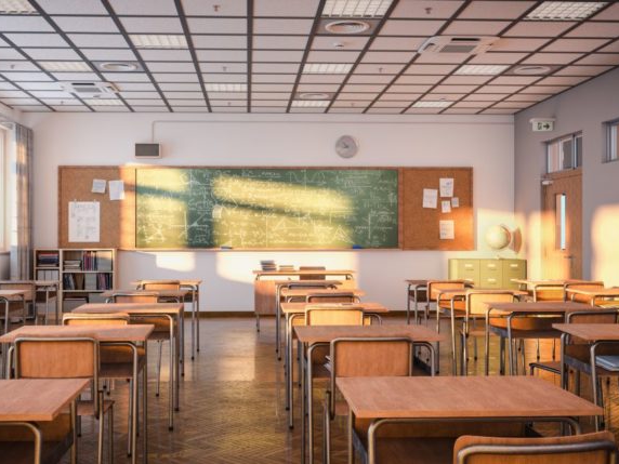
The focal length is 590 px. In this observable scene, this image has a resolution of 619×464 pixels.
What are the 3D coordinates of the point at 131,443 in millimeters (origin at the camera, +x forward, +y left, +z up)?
(3370, 1027, -1224)

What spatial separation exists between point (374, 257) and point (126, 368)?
22.8ft

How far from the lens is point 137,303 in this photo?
506 cm

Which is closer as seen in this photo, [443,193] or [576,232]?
[576,232]

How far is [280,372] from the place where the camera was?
565 centimetres

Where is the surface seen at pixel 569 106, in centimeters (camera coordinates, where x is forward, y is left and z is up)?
(861, -367, 177)

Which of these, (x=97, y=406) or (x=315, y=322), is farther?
(x=315, y=322)

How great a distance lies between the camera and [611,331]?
353 cm

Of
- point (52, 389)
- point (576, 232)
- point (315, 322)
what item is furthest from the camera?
point (576, 232)

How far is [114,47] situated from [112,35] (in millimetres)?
388

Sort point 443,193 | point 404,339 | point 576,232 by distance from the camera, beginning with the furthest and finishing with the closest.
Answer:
point 443,193 > point 576,232 > point 404,339

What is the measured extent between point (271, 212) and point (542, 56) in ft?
15.6

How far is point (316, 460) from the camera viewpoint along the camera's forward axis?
11.2 ft

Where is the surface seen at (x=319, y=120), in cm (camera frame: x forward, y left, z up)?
(997, -17, 187)

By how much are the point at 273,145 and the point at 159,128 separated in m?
1.90

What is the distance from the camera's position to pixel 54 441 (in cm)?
226

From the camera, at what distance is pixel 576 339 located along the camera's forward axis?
4512 mm

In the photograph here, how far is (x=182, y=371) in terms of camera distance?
565 centimetres

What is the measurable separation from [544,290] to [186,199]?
567cm

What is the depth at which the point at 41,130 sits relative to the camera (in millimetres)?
9549

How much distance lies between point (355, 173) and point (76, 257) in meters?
4.80

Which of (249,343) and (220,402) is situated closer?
(220,402)

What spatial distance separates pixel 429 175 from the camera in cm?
1020
